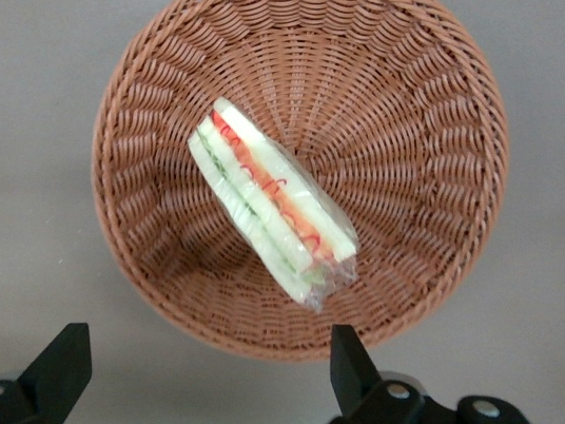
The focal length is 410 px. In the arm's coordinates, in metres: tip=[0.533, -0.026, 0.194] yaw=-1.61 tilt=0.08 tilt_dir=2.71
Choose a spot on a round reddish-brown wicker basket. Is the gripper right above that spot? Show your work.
Round reddish-brown wicker basket: pixel (409, 99)
Going straight down, the gripper lands at: (235, 207)
Offset right in the image ~ 0.136 m
Offset up in the image ~ 0.089 m
Image right, in the arm's axes = (cos(yaw), sin(yaw)) = (cos(-1.61), sin(-1.61)) = (-0.039, -0.999)
Image up, in the arm's axes = (-sin(yaw), cos(yaw)) = (0.999, -0.039)
Move = offset right * image right + offset up * image up = 0.136 * (-0.039, -0.999) + 0.089 * (0.999, -0.039) = (0.084, -0.139) m
Target = tip + move = (0.533, -0.026) + (0.084, -0.139) = (0.617, -0.165) m
Length of the move = sqrt(0.084**2 + (-0.139)**2) = 0.162 m
Lined up (within 0.02 m)? 0.162 >= 0.02, so no
